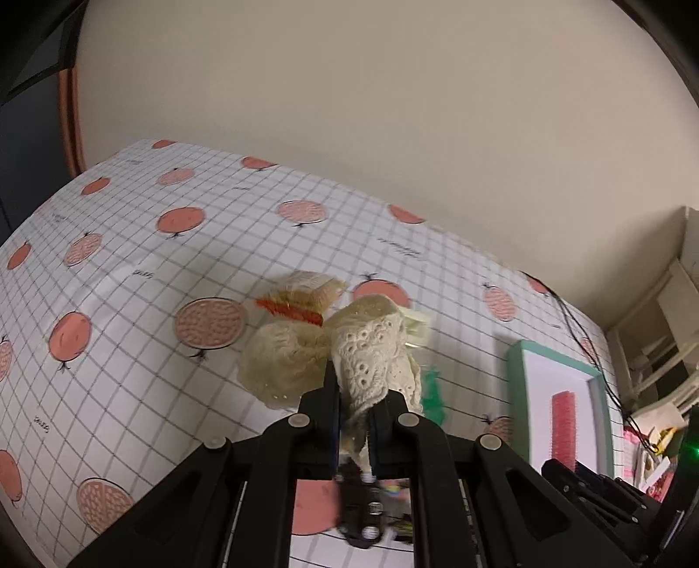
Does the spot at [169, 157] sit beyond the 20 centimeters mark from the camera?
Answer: yes
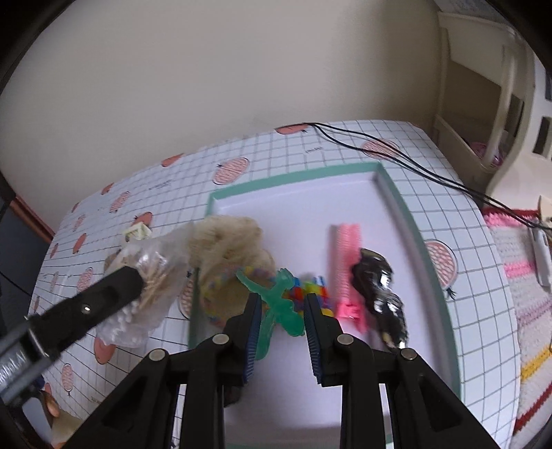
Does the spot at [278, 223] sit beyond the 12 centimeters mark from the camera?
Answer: yes
